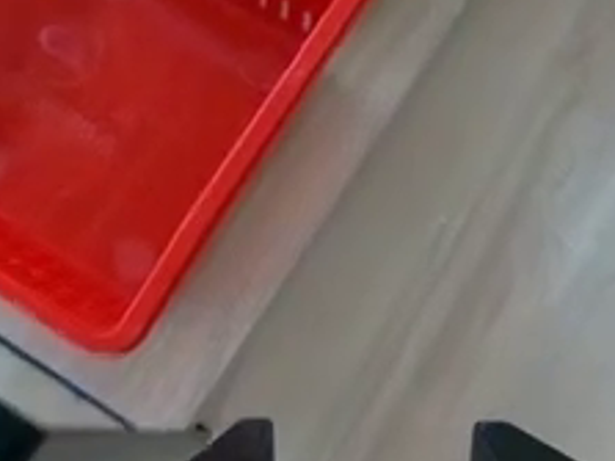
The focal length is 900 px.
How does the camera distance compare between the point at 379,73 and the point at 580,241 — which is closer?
the point at 379,73

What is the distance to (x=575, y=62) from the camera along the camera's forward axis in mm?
316

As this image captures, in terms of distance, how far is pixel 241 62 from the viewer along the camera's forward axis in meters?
0.264

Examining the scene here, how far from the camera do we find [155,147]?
0.850 feet

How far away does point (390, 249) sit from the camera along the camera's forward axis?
304 mm

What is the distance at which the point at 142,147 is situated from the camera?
0.259 metres

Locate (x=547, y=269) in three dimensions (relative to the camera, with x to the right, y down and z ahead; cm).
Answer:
(8.0, 1.3, 30.0)

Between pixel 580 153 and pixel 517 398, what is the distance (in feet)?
0.285

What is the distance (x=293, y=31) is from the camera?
10.32 inches

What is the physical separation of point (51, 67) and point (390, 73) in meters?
0.100

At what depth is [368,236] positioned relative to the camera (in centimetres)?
30.5

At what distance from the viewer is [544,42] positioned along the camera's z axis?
1.045 ft

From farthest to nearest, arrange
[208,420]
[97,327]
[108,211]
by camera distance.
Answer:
[208,420] > [108,211] > [97,327]

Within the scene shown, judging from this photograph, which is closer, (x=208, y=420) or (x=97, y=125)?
(x=97, y=125)

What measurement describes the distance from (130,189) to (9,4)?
0.225ft

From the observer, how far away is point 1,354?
0.300m

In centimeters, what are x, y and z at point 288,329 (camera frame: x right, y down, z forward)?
(-0.7, 3.4, 29.9)

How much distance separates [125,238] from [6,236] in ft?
0.105

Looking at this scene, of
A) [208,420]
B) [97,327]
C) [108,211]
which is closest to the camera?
[97,327]

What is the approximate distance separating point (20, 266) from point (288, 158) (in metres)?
0.086

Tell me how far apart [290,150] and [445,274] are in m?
0.073

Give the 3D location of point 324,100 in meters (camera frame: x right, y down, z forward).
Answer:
(0.005, -0.038, 0.268)
